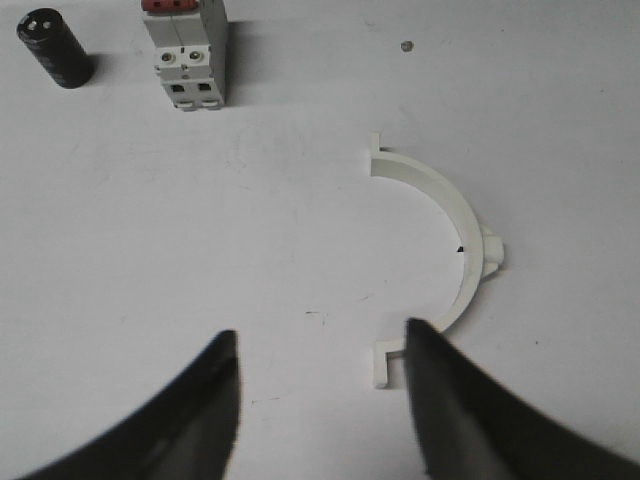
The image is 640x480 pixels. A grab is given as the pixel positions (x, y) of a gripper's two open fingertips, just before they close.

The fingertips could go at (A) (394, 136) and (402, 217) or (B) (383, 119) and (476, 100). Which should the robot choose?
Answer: A

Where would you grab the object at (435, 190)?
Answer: [[429, 221], [477, 205]]

